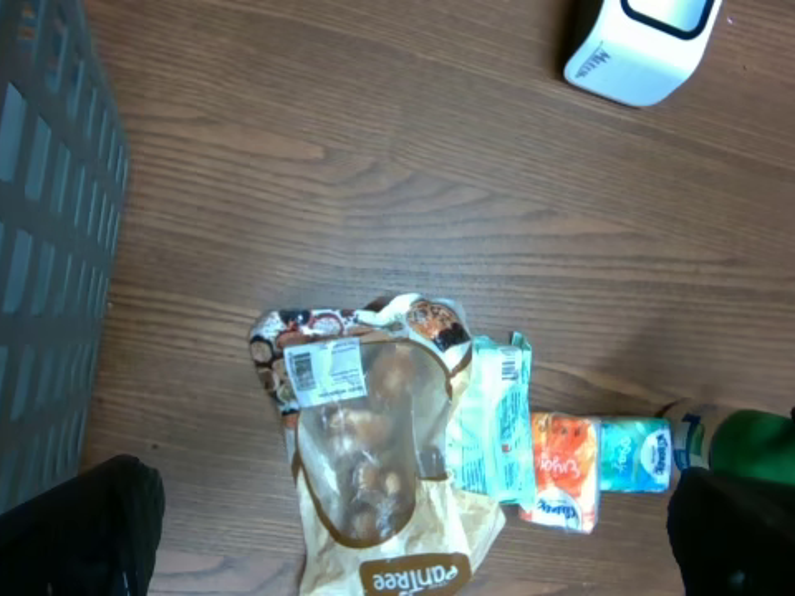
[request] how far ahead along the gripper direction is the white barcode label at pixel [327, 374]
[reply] Approx. 211 millimeters.
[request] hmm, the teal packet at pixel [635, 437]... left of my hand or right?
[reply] My answer: right.
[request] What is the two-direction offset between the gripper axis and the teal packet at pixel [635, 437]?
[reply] The sideways and vertical offset from the gripper's axis to the teal packet at pixel [635, 437] is 167 millimeters right and 196 millimeters down.
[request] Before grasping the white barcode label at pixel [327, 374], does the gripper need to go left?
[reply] Yes
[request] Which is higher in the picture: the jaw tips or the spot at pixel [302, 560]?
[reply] In the picture, the jaw tips appear higher than the spot at pixel [302, 560].
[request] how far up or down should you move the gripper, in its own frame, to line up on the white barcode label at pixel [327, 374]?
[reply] The TCP, moving up or down in the gripper frame to center on the white barcode label at pixel [327, 374], needs to go 118 millimeters down.
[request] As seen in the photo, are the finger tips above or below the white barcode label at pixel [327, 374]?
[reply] The finger tips appear below the white barcode label at pixel [327, 374] in the photo.
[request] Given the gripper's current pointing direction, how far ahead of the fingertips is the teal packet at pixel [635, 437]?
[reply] The teal packet at pixel [635, 437] is 243 millimeters ahead.
